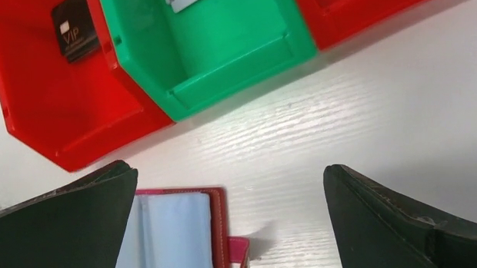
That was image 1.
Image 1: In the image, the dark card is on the left.
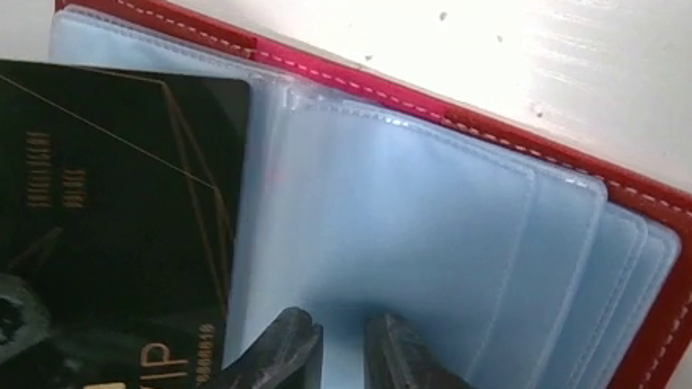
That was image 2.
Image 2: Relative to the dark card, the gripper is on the right.
